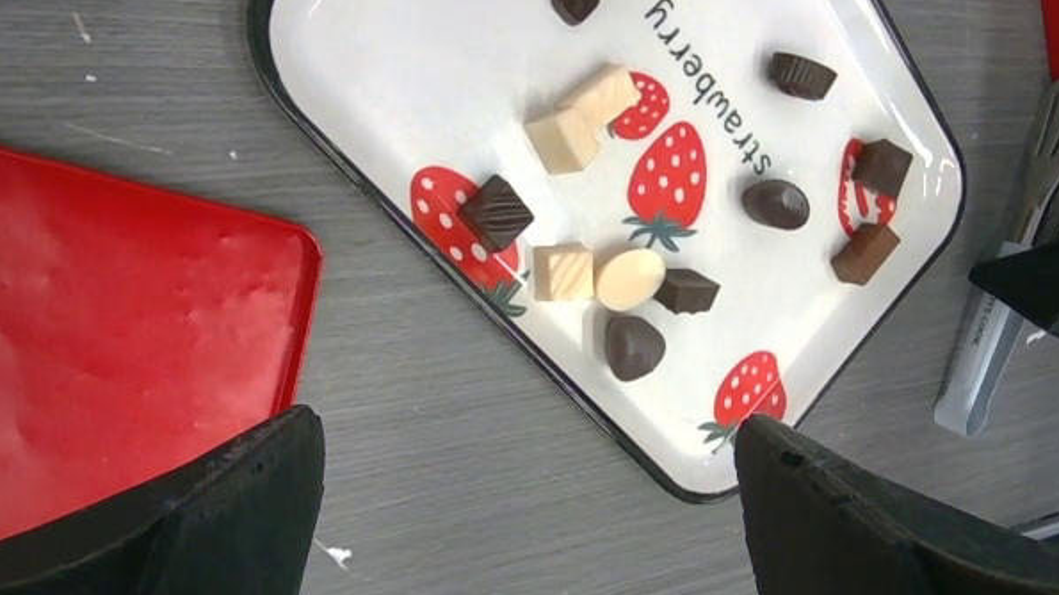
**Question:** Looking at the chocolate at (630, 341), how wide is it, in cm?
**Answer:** 3.1

